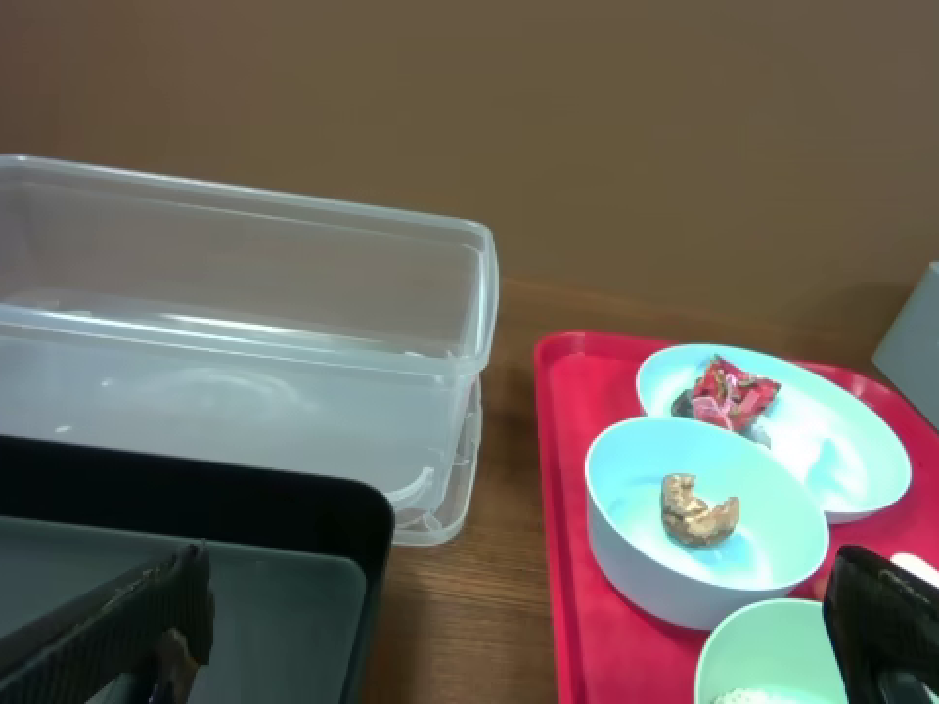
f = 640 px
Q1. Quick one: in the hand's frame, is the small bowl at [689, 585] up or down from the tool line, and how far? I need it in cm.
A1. 13.7 cm down.

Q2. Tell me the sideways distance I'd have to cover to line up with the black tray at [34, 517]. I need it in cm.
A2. 22.3 cm to the left.

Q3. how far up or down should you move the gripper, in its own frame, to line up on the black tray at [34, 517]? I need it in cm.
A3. 12.0 cm down.

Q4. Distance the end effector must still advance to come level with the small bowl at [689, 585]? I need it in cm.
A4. 13.0 cm.

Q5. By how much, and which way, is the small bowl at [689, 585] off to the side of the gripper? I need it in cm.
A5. 7.2 cm to the right.

